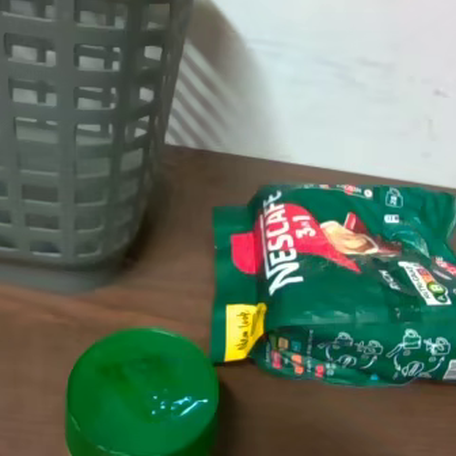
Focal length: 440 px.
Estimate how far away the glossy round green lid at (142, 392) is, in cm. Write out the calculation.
Real size ≈ 6.3 cm
Edge pixels: (68, 392), (217, 392)
Size in the image = 217 − 68 = 149 px
Depth = focal length × real size ÷ size in the image = 440 × 6.3 ÷ 149 = 18.6 cm
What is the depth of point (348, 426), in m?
0.281
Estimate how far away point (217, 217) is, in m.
0.441
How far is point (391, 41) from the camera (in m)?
0.546
